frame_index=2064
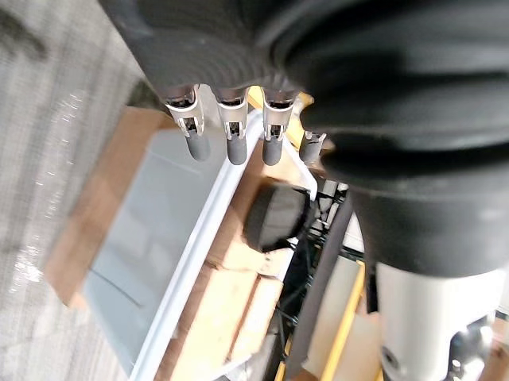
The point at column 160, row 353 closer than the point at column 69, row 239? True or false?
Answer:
true
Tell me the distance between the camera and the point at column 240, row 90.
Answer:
11.8 centimetres
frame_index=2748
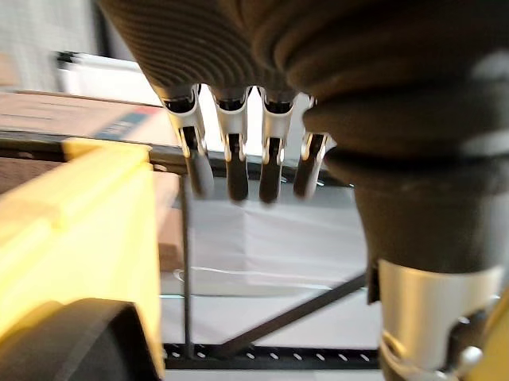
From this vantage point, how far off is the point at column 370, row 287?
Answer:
7.6 centimetres
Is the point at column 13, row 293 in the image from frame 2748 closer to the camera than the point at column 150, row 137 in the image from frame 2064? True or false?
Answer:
true
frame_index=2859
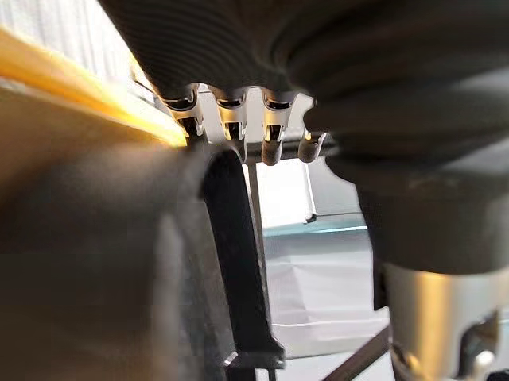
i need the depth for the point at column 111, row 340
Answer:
10.0 centimetres
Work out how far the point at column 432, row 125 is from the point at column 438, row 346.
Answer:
5.5 centimetres
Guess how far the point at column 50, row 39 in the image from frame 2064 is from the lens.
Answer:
51.2 centimetres
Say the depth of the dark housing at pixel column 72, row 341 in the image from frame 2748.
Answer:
14.6 centimetres
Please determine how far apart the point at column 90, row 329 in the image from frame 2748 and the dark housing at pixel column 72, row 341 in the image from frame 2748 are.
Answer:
1.6 centimetres
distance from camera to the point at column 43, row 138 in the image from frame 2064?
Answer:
54.6 centimetres
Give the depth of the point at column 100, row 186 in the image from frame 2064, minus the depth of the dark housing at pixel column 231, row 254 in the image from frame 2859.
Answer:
42.2 centimetres
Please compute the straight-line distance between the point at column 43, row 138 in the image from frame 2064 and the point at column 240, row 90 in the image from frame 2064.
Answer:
65.3 centimetres
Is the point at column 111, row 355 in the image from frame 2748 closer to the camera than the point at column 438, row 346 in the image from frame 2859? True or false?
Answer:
false
